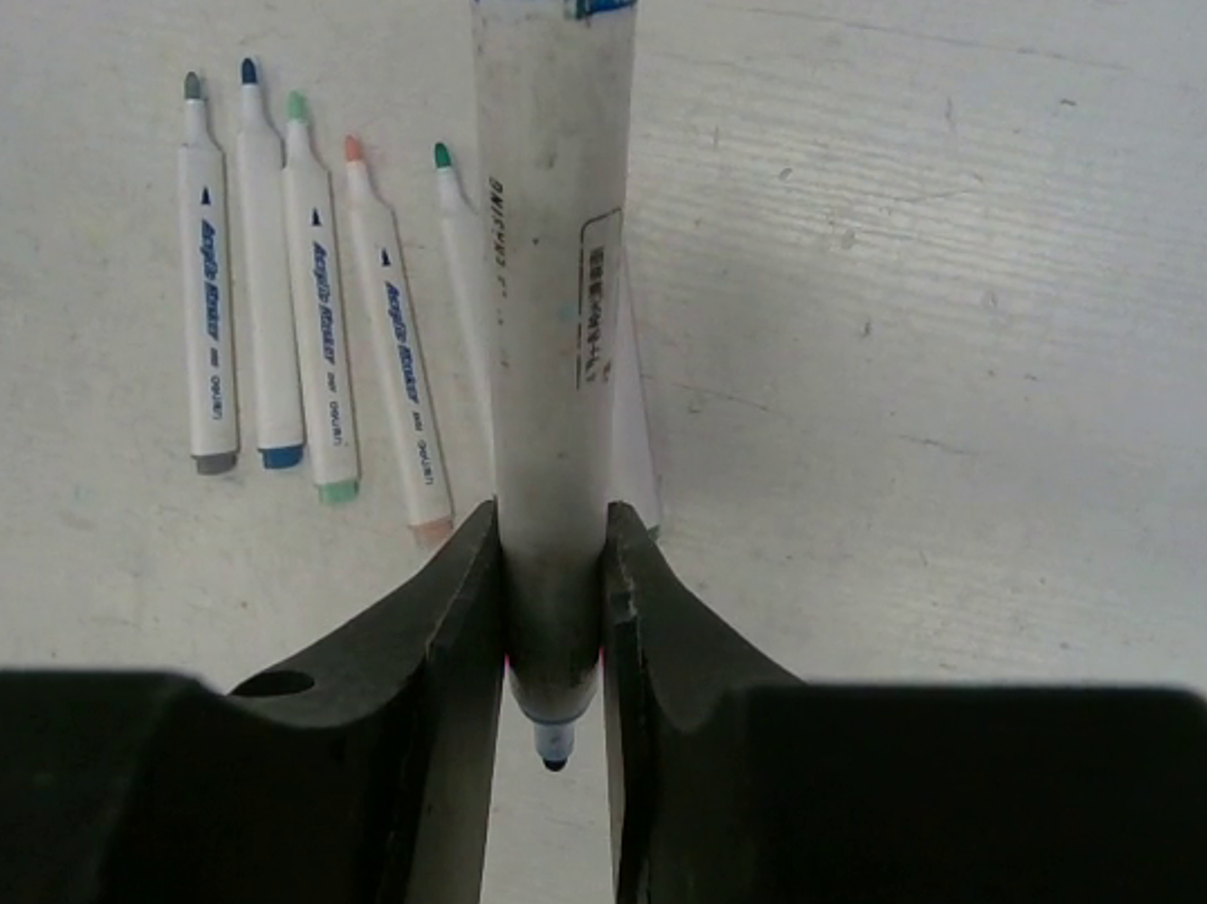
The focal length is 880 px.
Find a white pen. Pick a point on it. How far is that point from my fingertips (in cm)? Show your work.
Where the fingertips would meet: pixel (558, 523), depth ≈ 14.9 cm
White pen: pixel (198, 160), depth ≈ 24.0 cm
Ahead = object depth - fingertip depth = 24.0 - 14.9 = 9.1 cm
Right of the fingertips ≈ -10.3 cm
Down from the fingertips ≈ -8.9 cm
Distance = √(ahead² + right² + down²) = √(9.1² + (-10.3)² + (-8.9)²) = 16.4 cm
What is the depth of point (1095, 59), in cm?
20.1
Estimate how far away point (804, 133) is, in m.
0.216
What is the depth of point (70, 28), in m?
0.251
